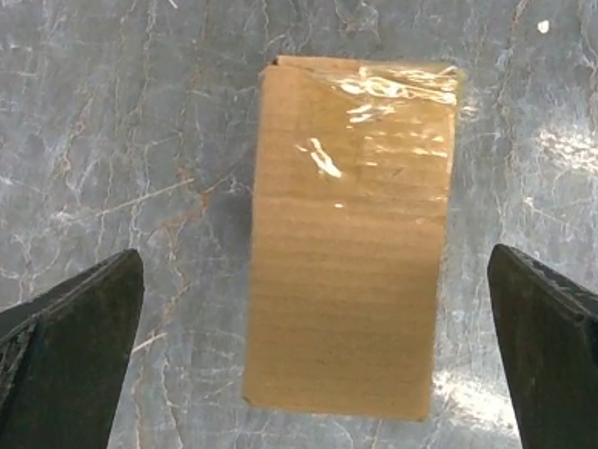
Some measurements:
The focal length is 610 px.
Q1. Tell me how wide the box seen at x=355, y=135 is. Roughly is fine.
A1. 2 in

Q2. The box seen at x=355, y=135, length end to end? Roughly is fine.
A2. 4 in

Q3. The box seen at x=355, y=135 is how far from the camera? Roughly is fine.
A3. 6 in

